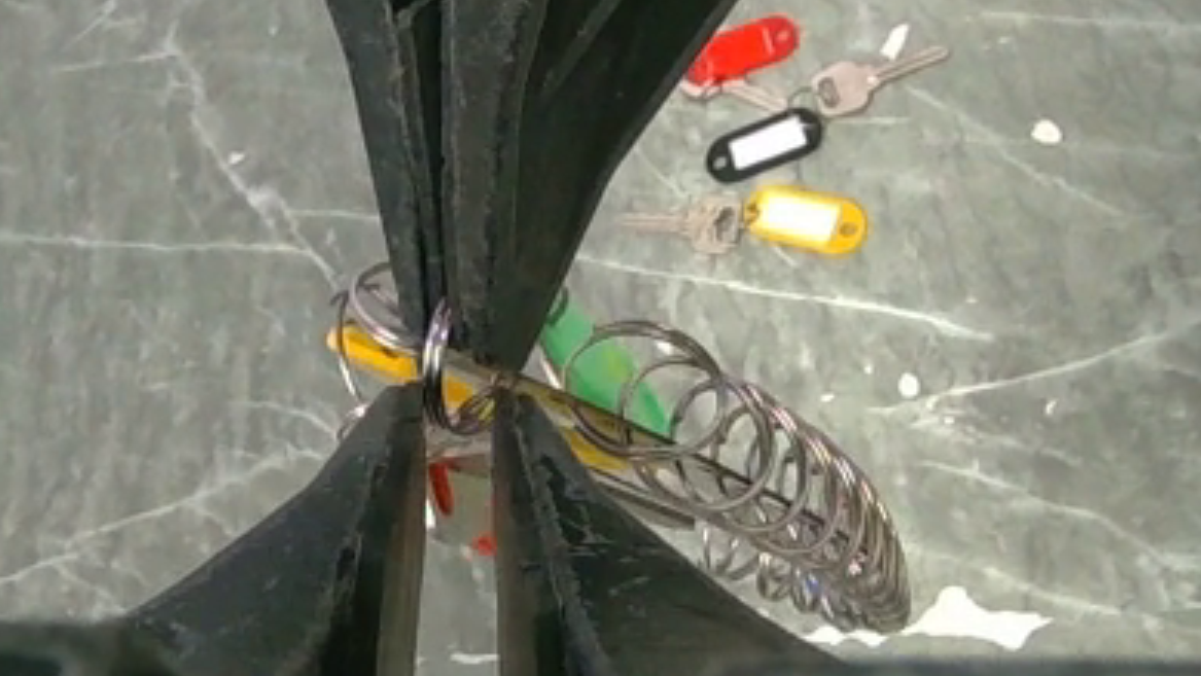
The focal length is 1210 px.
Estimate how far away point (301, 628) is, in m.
0.08
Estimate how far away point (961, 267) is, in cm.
43.8
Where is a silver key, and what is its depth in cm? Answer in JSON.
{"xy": [847, 87], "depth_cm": 48.2}
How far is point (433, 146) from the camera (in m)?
0.13
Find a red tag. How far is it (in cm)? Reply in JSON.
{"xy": [764, 41], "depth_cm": 50.8}
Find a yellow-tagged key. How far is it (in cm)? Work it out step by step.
Position in the image: (785, 214)
Edge pixels: (744, 205), (865, 232)
Apparent size = sqrt((865 - 744)^2 + (232 - 205)^2) = 124 px
Actual size ≈ 4.8 cm
Distance from the camera = focal length * actual size / apparent size = 1210 * 4.8 / 124 = 46.8 cm
